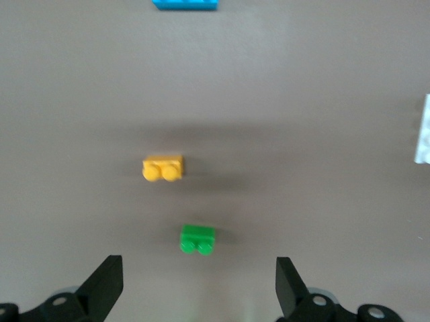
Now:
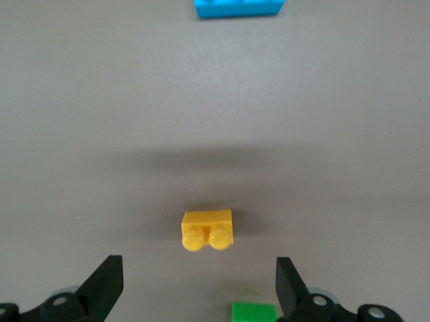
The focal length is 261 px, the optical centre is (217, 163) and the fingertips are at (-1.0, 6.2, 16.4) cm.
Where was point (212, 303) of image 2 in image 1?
[168, 224]
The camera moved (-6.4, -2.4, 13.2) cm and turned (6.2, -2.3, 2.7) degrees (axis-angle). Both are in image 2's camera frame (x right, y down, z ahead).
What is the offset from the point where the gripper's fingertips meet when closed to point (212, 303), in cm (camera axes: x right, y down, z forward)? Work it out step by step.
Match in image 1: (168, 224)
Lens distortion: small
Without the rotation = (168, 224) rotated by (-6.2, 2.3, -2.7) degrees = (181, 256)
Disparity in y = 256 - 303 = -47 px
Pixels from centre = 256 - 163 = 93 px
Depth = (focal length * move down - pixels from centre * move ahead) / disparity = (261 * (-2.4) - 93 * 13.2) / (-47) = (-626.4 - 1227.6) / (-47) = -1854 / (-47) = 39.4 cm
Right of the camera ~ -0.7 cm
Down from the camera ~ 21.3 cm
From the fingertips = (right, down, depth) - fingertips = (-0.7, 21.3, 39.4) - (-1.0, 6.2, 16.4) = (0.3, 15.1, 23.0) cm
If I closed now, would that point be between the fingertips? no
